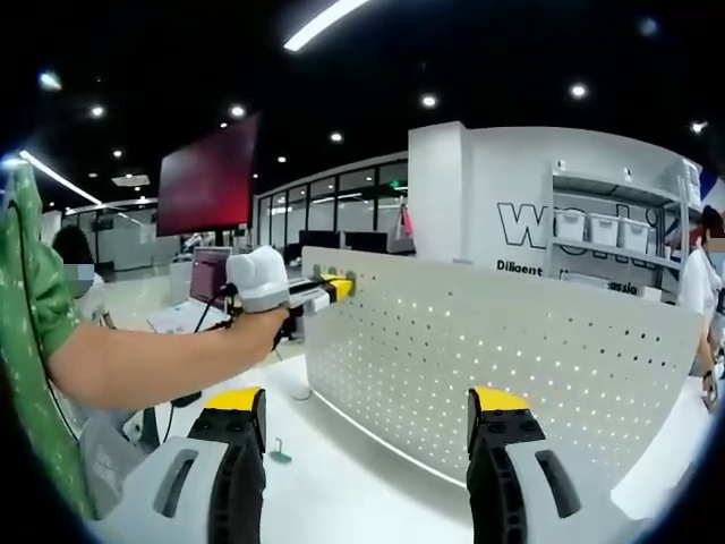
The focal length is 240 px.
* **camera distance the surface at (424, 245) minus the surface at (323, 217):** -2276 millimeters
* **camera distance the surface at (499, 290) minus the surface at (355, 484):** -60 millimeters
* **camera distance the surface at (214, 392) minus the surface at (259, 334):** 214 millimeters
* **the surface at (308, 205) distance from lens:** 5204 millimeters
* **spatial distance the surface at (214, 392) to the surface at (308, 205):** 5206 millimeters
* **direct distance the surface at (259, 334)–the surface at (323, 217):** 4943 millimeters
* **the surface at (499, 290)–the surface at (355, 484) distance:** 384 millimeters
